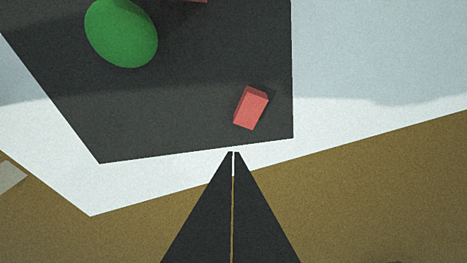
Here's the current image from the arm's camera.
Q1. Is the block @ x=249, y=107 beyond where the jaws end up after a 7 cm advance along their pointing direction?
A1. Yes.

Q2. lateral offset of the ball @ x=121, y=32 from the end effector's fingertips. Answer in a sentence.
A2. The left/right displacement of the ball @ x=121, y=32 relative to the tool tip is 8.9 cm to the left.

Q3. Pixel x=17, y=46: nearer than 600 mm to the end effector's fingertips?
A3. Yes.

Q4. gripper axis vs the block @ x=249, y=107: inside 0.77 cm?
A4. No.

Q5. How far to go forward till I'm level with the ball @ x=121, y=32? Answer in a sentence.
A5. The forward distance from the fingertips along the approach axis to the ball @ x=121, y=32 is 6.4 cm.

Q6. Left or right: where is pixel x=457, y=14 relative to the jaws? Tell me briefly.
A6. Relative to my fingers, pixel x=457, y=14 is on my right.

